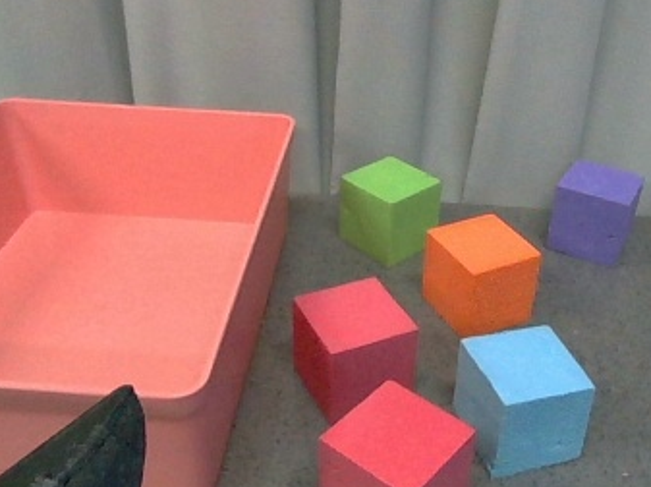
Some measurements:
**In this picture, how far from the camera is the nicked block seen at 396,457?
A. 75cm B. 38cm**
B

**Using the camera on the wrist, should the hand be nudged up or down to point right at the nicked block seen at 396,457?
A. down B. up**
A

